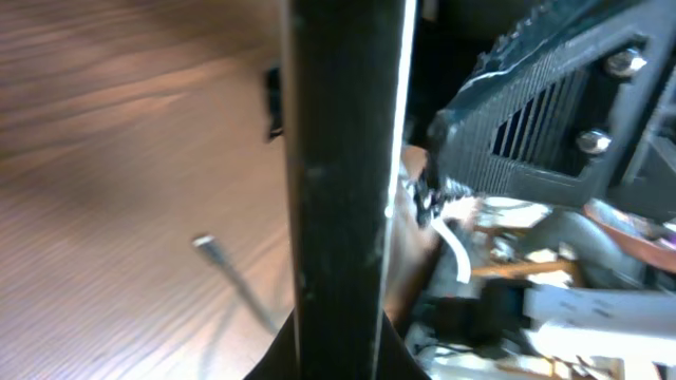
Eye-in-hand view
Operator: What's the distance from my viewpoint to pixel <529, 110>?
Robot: 0.084 m
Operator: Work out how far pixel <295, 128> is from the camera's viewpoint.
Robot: 0.046 m
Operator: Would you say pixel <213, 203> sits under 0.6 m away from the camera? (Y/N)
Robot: Y
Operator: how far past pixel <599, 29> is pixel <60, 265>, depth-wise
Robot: 0.159 m
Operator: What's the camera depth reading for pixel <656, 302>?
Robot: 0.324 m
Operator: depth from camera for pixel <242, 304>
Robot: 0.328 m
